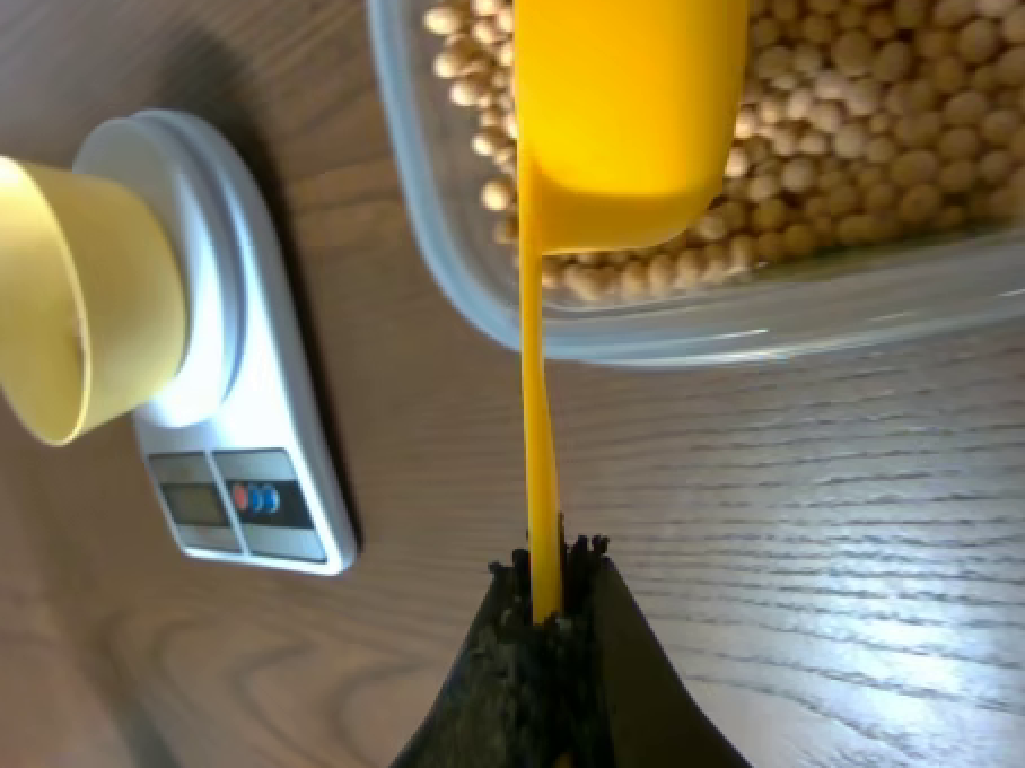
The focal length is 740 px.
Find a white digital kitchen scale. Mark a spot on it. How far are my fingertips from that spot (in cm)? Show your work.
Where the fingertips would meet: pixel (533, 629), depth ≈ 9.5 cm
White digital kitchen scale: pixel (229, 428), depth ≈ 33.6 cm
Forward = object depth - fingertip depth = 33.6 - 9.5 = 24.1 cm
Right of the fingertips ≈ -14.0 cm
Down from the fingertips ≈ -0.4 cm
Total distance = √(forward² + right² + down²) = √(24.1² + (-14.0)² + (-0.4)²) = 27.9 cm
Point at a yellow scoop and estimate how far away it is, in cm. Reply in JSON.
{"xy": [628, 21], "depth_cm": 10.2}
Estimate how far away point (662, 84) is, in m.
0.105
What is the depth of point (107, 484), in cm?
50.0
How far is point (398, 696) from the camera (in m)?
0.333
